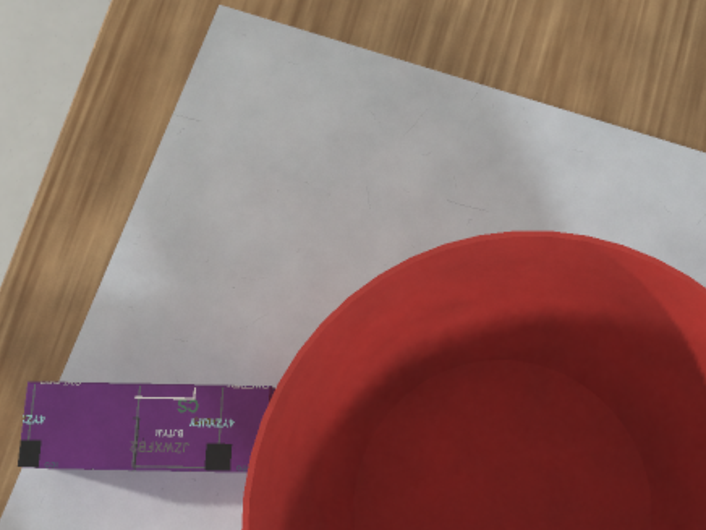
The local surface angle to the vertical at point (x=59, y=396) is 90°.
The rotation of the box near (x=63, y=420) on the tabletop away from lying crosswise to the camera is 2°.
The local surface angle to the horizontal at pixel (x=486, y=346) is 74°.
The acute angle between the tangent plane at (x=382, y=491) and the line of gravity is 90°.
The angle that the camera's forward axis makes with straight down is 16°.
